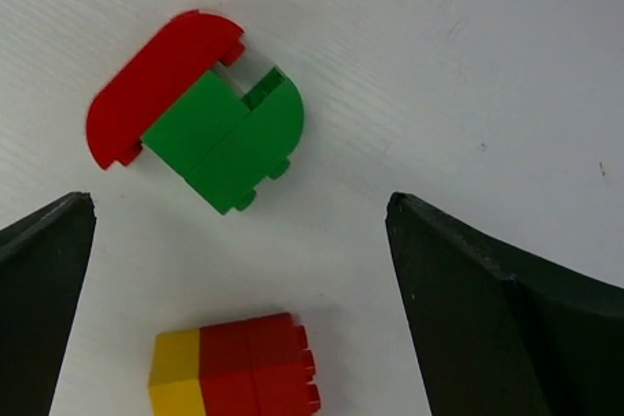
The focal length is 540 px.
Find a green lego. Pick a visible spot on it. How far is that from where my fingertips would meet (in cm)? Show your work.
Where the fingertips would meet: pixel (237, 204), depth ≈ 14.9 cm
Green lego: pixel (224, 140), depth ≈ 17.2 cm
Forward = object depth - fingertip depth = 17.2 - 14.9 = 2.3 cm
Right of the fingertips ≈ -0.4 cm
Down from the fingertips ≈ -1.7 cm
Straight-line distance = √(forward² + right² + down²) = √(2.3² + (-0.4)² + (-1.7)²) = 2.9 cm
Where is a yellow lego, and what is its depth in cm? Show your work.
Position in the image: (176, 391)
Opposite edges: (151, 401), (200, 394)
Apparent size = √((200 - 151)² + (401 - 394)²) = 49 px
Physical size ≈ 1.8 cm
Distance from the camera = focal length · physical size / apparent size = 540 · 1.8 / 49 = 19.8 cm
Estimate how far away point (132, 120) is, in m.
0.170
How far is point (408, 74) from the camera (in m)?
0.202
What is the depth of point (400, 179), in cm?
21.2
